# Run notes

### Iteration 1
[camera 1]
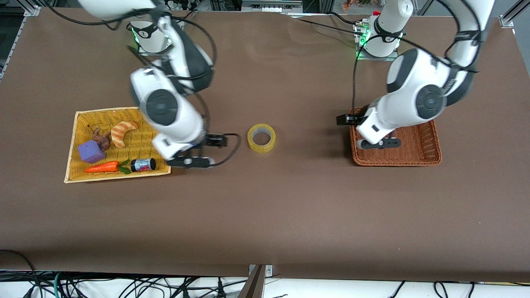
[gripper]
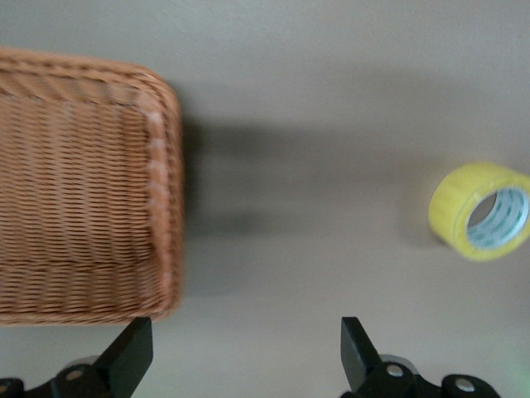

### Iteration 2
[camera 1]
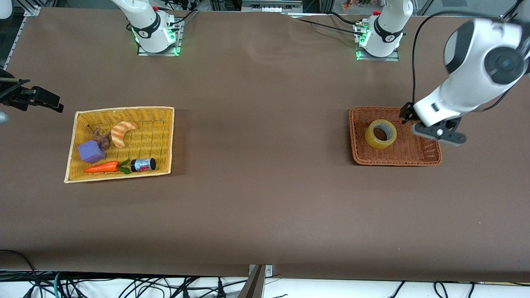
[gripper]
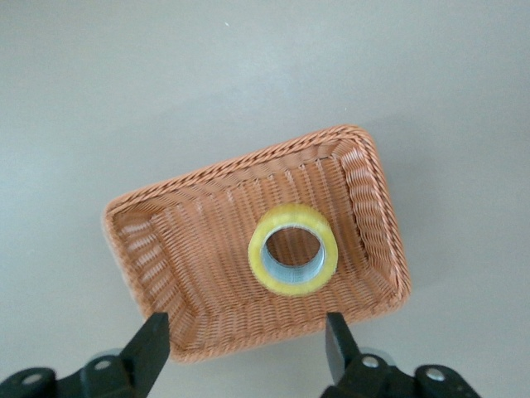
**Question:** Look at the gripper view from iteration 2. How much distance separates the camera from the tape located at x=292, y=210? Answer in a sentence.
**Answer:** The picture puts the tape located at x=292, y=210 at a depth of 40.6 centimetres.

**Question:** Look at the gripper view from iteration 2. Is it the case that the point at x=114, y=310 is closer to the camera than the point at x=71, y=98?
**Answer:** no

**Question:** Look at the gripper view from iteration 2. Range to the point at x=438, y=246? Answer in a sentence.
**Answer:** Seen from the camera, the point at x=438, y=246 lies at a depth of 44.1 centimetres.

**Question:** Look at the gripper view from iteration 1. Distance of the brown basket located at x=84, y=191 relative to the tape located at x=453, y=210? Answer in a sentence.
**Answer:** The 3D distance between the tape located at x=453, y=210 and the brown basket located at x=84, y=191 comes to 39.6 centimetres.

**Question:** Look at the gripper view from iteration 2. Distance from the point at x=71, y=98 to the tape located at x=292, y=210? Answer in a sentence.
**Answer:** The Euclidean distance from the tape located at x=292, y=210 to the point at x=71, y=98 measures 33.0 centimetres.

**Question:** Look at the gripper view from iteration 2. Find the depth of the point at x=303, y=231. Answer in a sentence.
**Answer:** The distance from the camera to the point at x=303, y=231 comes out to 44.5 centimetres.

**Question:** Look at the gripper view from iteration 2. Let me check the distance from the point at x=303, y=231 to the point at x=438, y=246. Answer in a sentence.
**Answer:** The estimated distance from the point at x=438, y=246 to the point at x=303, y=231 is 18.7 centimetres.

